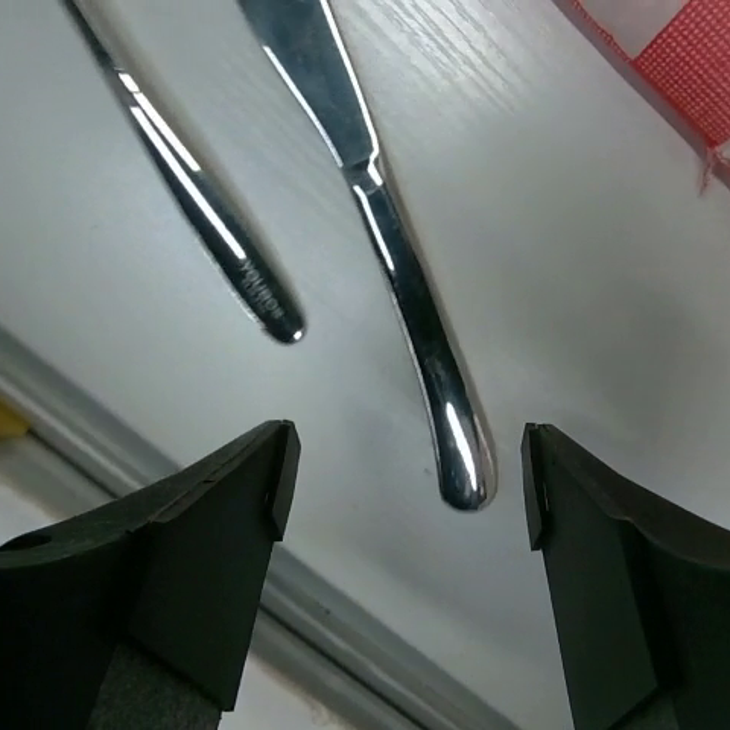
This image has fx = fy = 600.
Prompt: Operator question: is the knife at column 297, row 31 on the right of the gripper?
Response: No.

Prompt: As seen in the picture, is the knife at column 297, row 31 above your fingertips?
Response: Yes.

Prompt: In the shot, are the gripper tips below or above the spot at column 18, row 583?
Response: Above.

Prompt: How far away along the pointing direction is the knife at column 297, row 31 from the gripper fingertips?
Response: Approx. 8.1 centimeters.

